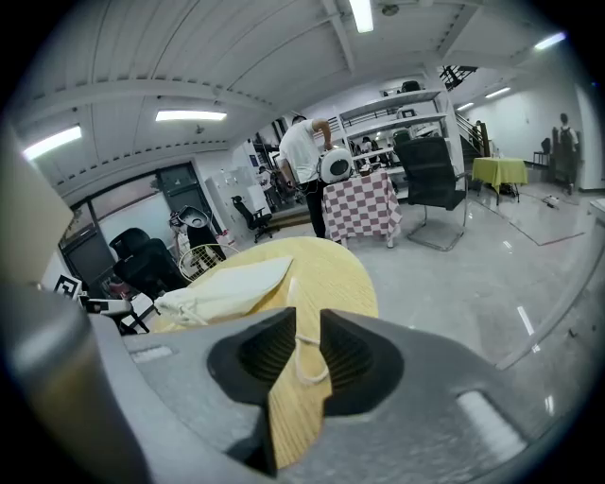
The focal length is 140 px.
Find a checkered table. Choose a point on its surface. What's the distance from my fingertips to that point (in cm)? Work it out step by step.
Where the fingertips would meet: at (297, 305), depth ≈ 10.7 cm
Checkered table: at (359, 209), depth ≈ 136.2 cm
Forward = object depth - fingertip depth = 136.2 - 10.7 = 125.5 cm
Right of the fingertips ≈ 54.0 cm
Down from the fingertips ≈ -34.2 cm
Total distance = √(forward² + right² + down²) = √(125.5² + 54.0² + (-34.2)²) = 140.8 cm
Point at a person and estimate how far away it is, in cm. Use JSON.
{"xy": [302, 156], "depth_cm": 153.9}
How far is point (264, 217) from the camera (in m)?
3.260
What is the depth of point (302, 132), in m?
1.429
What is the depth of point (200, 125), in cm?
226.6
